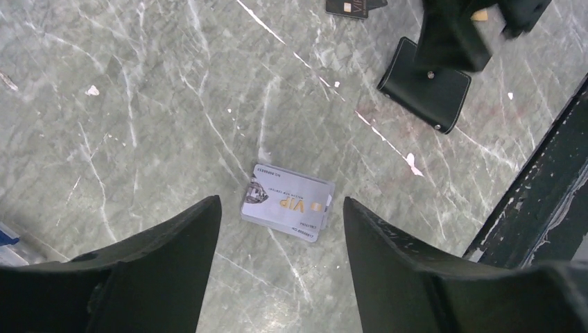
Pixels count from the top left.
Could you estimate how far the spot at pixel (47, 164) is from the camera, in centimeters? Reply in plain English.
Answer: The camera sees the spot at pixel (47, 164) at a depth of 29 cm.
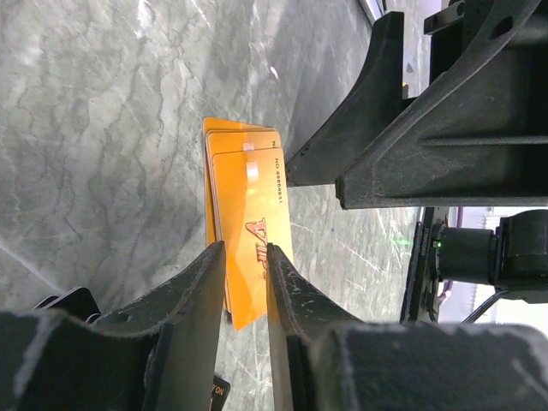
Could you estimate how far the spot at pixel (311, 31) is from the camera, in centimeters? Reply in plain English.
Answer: The camera sees the spot at pixel (311, 31) at a depth of 24 cm.
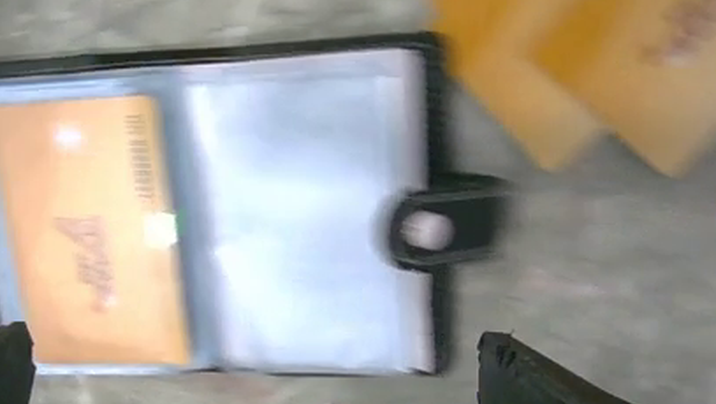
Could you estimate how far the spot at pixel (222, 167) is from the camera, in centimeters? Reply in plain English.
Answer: The camera sees the spot at pixel (222, 167) at a depth of 22 cm.
